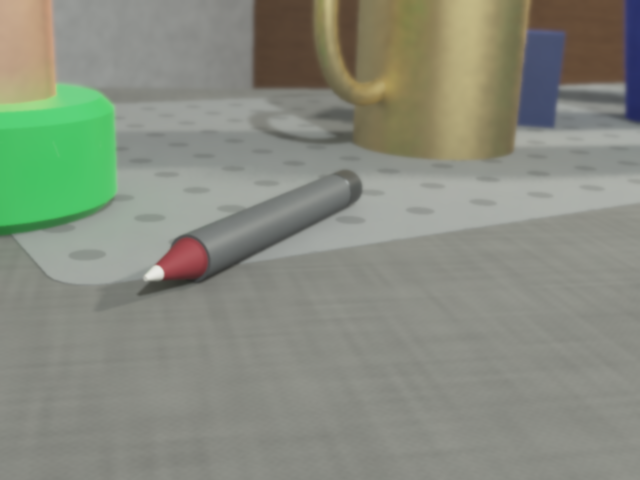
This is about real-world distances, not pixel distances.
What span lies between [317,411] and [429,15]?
246 millimetres

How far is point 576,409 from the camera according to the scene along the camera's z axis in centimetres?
15.0

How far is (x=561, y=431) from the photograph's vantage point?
0.468 ft

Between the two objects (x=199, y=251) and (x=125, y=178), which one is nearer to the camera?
(x=199, y=251)

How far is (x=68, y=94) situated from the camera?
26.9cm

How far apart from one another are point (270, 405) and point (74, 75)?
351.9cm

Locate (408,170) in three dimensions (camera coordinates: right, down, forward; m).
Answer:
(0.036, -0.029, 0.345)

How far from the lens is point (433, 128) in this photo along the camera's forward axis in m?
0.366

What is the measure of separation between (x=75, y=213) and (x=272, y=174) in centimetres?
9.8

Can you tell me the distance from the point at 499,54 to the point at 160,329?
0.779 feet

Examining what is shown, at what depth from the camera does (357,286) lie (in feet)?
0.685

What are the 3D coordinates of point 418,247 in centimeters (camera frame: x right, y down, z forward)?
(2.9, 0.2, 24.3)

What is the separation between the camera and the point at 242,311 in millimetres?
190

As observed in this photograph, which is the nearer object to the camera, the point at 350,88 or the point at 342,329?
the point at 342,329

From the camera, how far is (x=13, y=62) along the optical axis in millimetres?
242

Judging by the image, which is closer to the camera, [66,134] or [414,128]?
[66,134]

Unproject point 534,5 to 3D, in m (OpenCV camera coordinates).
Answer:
(0.794, -0.868, 3.100)

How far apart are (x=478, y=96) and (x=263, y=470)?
26.7cm

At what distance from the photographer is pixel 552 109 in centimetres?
46.7

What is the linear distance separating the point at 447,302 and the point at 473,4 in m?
0.192

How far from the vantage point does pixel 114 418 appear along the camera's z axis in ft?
0.464

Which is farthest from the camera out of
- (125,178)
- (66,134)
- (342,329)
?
(125,178)

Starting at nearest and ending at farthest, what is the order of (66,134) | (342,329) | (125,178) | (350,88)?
(342,329), (66,134), (125,178), (350,88)
